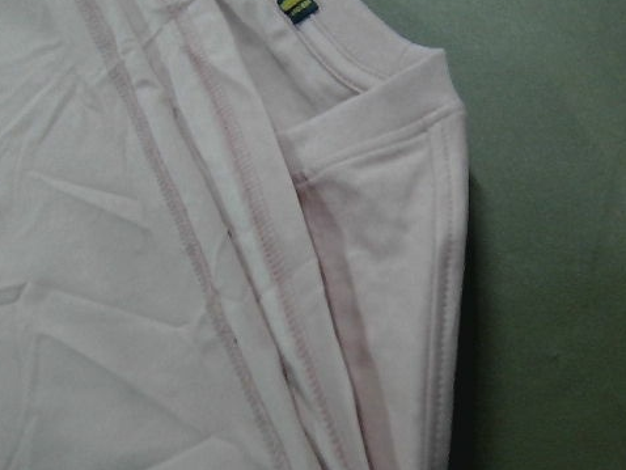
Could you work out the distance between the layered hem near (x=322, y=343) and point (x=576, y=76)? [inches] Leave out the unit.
4.9

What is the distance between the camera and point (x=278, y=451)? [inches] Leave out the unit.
7.8

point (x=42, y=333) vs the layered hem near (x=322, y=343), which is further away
point (x=42, y=333)

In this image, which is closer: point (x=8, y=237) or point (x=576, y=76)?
point (x=576, y=76)

